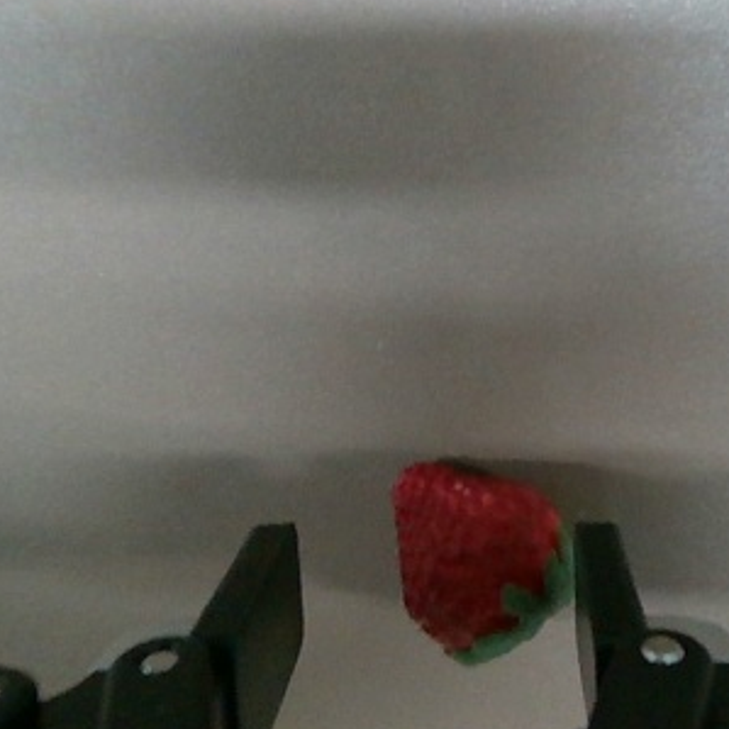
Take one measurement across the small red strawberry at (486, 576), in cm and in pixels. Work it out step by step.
Actual size: about 3.1 cm
Edges: (475, 469), (494, 654)
Size in pixels = sqrt((494 - 475)^2 + (654 - 469)^2) = 186 px
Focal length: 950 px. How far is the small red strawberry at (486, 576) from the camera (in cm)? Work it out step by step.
Depth = focal length * actual size / size in pixels = 950 * 3.1 / 186 = 15.8 cm
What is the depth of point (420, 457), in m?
0.181
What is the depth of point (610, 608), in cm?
13.1
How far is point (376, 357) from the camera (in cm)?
17.8
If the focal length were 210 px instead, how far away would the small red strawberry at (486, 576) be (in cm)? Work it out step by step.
Depth = focal length * actual size / size in pixels = 210 * 3.1 / 186 = 3.5 cm
